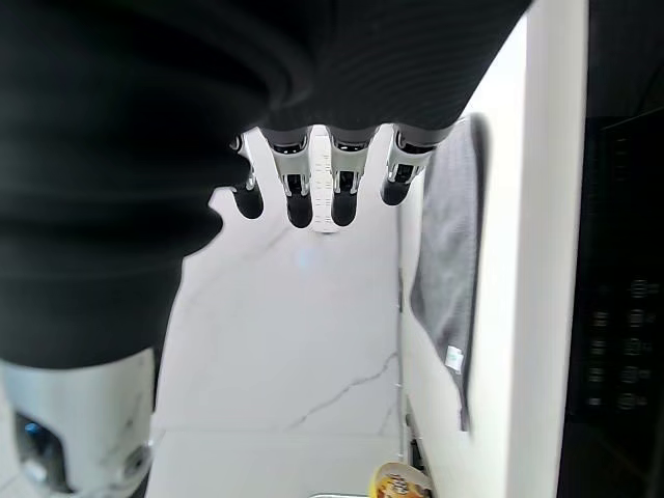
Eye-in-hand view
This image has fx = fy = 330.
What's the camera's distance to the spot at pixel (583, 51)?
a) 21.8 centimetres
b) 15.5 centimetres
a

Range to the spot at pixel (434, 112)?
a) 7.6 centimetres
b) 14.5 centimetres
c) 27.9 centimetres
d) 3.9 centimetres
a

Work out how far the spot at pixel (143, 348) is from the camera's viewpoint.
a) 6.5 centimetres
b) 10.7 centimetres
a

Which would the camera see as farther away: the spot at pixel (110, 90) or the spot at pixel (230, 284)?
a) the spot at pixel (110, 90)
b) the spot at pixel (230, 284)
b

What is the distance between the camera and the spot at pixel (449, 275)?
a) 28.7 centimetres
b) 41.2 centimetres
b

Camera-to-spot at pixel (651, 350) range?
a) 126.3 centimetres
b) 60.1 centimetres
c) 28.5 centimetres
c

